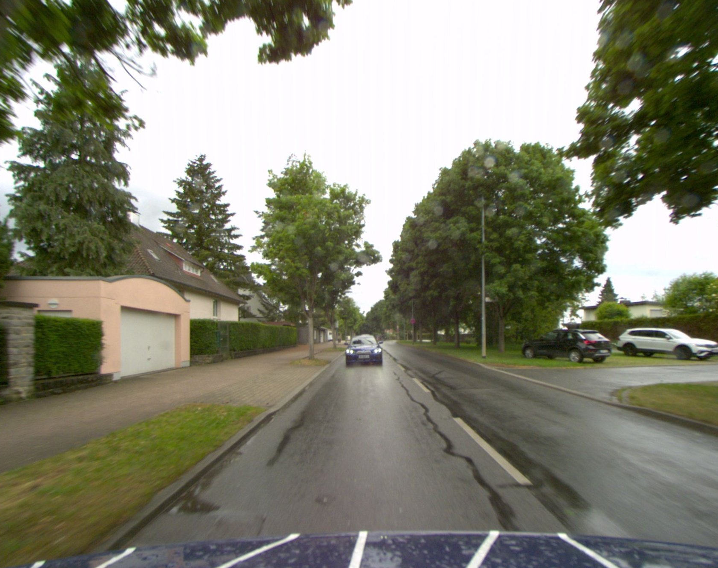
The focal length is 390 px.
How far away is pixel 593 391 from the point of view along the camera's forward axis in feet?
30.3

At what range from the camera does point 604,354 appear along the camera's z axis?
16630 millimetres

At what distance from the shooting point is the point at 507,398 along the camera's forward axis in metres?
8.65

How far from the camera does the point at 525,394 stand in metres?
9.13

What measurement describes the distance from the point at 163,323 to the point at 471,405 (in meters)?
13.2

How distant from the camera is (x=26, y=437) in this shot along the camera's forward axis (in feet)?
19.0

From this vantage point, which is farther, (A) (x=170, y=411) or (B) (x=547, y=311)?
(B) (x=547, y=311)

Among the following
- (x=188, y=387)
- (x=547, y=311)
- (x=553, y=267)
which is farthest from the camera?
(x=547, y=311)

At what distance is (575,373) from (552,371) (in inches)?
32.2

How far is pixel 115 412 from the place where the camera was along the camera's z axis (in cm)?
758

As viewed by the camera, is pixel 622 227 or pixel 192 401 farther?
pixel 622 227

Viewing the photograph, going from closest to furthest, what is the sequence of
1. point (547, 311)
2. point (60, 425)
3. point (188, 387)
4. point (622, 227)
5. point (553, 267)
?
point (60, 425) → point (622, 227) → point (188, 387) → point (553, 267) → point (547, 311)

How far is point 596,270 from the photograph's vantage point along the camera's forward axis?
21.6 metres

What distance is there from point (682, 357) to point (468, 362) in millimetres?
11961

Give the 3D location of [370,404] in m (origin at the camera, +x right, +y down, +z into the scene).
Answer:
(0.26, 2.75, 8.54)

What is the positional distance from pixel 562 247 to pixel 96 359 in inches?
770

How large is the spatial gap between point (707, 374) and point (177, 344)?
20089 millimetres

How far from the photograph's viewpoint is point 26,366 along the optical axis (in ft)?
27.3

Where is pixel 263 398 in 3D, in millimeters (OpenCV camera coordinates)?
(-2363, 2855, 9380)

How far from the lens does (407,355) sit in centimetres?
2436

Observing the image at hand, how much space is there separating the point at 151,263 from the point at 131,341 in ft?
43.7

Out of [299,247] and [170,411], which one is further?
[299,247]

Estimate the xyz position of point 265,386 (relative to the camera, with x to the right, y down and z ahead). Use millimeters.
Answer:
(-2796, 3076, 11317)
